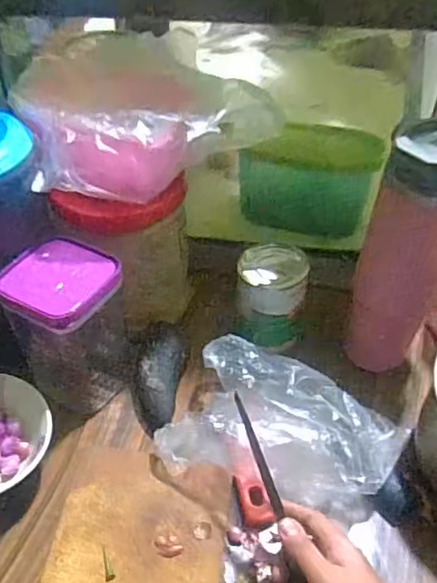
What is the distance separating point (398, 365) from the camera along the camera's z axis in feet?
2.157

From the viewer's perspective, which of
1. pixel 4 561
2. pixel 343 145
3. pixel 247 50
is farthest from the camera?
pixel 247 50

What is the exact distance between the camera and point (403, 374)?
649 millimetres

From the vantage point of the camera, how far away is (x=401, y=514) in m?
0.498

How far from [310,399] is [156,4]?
0.403 m

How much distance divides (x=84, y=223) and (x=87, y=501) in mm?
277

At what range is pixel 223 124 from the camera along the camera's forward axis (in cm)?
55.4

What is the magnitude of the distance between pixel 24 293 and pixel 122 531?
23.6cm

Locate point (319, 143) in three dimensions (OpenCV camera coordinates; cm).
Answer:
(12.7, -17.3, 84.7)

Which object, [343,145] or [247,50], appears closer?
[343,145]

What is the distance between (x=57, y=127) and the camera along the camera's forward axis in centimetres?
53.9

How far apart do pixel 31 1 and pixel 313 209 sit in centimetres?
36.9

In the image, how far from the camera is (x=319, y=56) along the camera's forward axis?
3.590ft

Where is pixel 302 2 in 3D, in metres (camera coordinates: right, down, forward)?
(0.069, -0.236, 0.604)

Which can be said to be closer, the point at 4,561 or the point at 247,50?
the point at 4,561

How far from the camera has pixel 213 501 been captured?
50.5 centimetres

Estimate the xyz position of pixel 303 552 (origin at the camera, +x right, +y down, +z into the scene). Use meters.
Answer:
(0.065, 0.196, 0.395)

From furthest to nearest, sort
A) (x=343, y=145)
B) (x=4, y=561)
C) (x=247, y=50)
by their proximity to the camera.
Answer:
(x=247, y=50), (x=343, y=145), (x=4, y=561)

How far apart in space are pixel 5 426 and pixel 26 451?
0.040 meters

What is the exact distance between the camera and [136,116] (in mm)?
538

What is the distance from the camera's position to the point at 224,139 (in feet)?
1.843

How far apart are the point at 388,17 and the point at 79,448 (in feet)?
1.577
